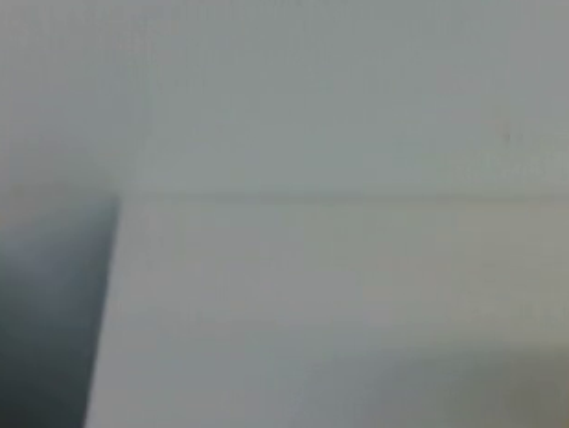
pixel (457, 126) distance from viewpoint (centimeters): 63.2
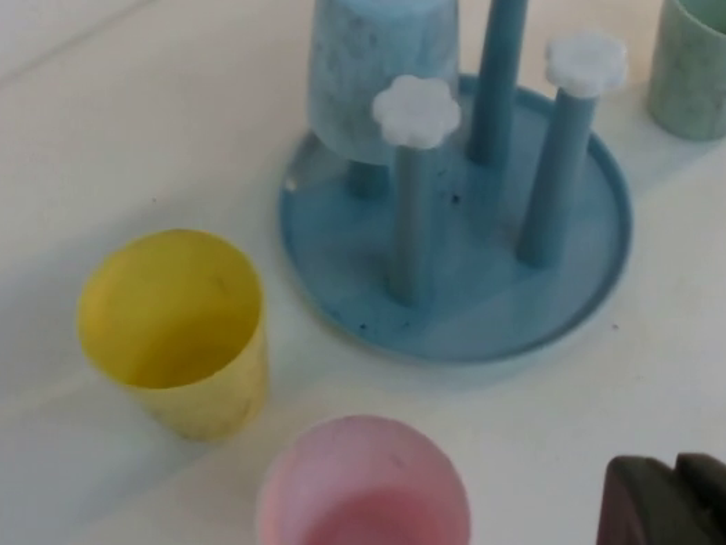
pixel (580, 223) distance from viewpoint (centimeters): 46.0
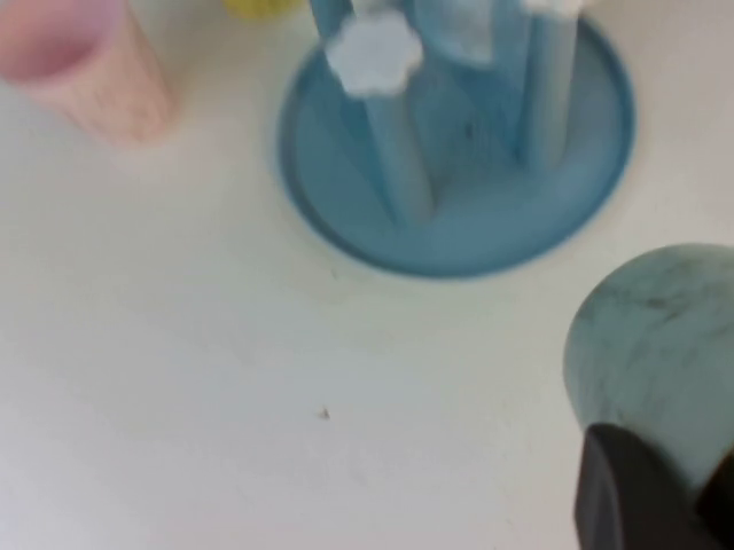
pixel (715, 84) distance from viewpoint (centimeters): 39.3
